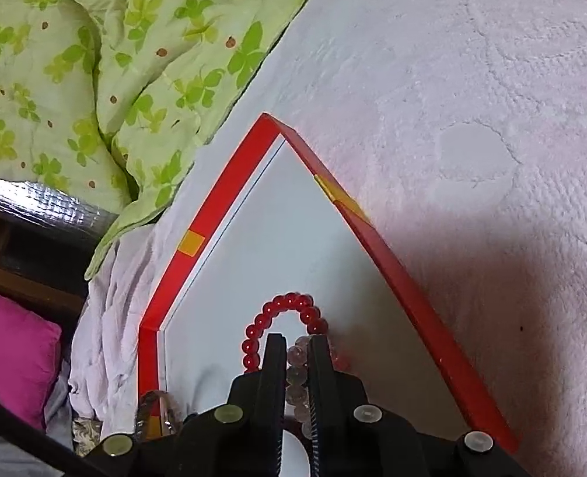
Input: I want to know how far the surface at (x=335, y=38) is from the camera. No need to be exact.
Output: Relative to the camera, the surface at (x=335, y=38) sits at a depth of 291mm.
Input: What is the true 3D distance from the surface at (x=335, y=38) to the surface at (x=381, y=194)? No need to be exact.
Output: The surface at (x=335, y=38) and the surface at (x=381, y=194) sit about 195mm from each other.
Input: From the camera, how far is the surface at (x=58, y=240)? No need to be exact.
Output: From where the picture was taken, the surface at (x=58, y=240) is about 952mm away.
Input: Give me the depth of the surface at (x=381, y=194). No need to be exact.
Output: Seen from the camera, the surface at (x=381, y=194) lies at a depth of 181mm.
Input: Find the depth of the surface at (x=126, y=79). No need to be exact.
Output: The distance from the camera to the surface at (x=126, y=79) comes out to 619mm.
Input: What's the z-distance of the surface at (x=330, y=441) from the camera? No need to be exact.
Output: The surface at (x=330, y=441) is at a depth of 75mm.
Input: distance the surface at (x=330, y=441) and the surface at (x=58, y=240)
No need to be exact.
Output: The surface at (x=58, y=240) lies at a distance from the surface at (x=330, y=441) of about 1152mm.
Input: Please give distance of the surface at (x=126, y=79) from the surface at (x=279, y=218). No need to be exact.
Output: The straight-line distance between the surface at (x=126, y=79) and the surface at (x=279, y=218) is 587mm.
